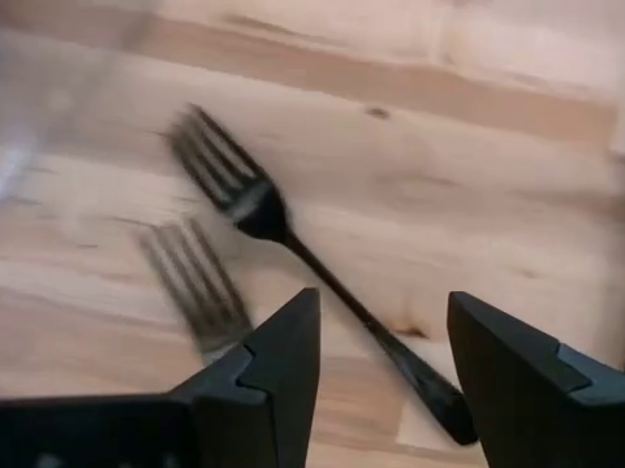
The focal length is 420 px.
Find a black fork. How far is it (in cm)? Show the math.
Location: (263, 215)
Opposite edges: (178, 122), (474, 443)
Size in the image = √((474 − 178)² + (443 − 122)²) = 437 px
Real size ≈ 17.6 cm
Depth = focal length × real size ÷ size in the image = 420 × 17.6 ÷ 437 = 16.9 cm
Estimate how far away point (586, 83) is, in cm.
16.5
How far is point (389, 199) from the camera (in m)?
0.17
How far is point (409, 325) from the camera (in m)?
0.17
